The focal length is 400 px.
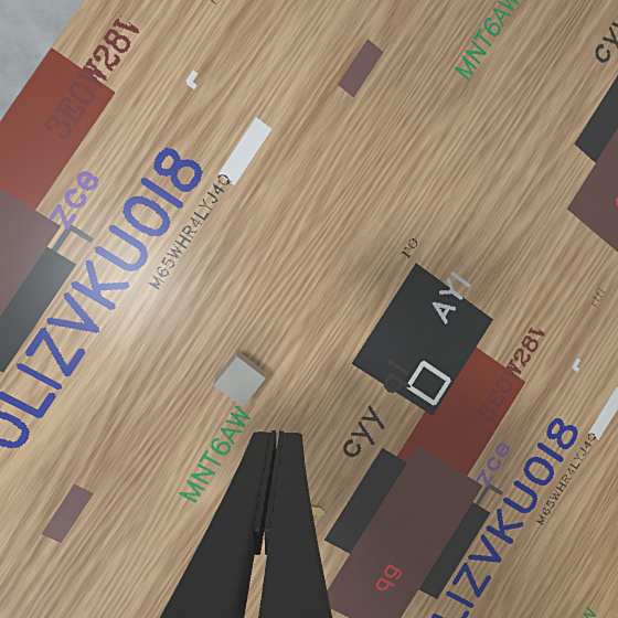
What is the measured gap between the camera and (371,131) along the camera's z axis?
0.793ft

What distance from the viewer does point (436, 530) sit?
27.2 centimetres

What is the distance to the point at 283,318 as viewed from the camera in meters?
0.24

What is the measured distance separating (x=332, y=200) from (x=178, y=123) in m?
0.10

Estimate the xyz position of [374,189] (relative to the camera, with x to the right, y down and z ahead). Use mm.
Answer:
(40, -74, 245)

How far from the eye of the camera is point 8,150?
20.7 centimetres

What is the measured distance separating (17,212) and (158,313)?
0.09 meters

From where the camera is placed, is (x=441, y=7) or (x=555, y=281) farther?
(x=555, y=281)

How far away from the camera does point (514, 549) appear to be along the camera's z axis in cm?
28.5

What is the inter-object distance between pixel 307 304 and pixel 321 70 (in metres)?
0.14

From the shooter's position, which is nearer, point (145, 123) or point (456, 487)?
point (145, 123)

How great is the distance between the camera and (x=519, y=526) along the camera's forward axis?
284mm

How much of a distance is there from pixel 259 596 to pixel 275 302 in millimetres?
186

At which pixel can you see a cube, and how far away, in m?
[240,379], 0.219 m

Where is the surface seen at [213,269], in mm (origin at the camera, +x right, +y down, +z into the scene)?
(-55, -23, 231)

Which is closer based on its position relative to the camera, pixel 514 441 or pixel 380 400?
pixel 380 400

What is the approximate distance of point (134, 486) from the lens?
0.23m

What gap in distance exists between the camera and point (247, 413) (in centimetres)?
24.2
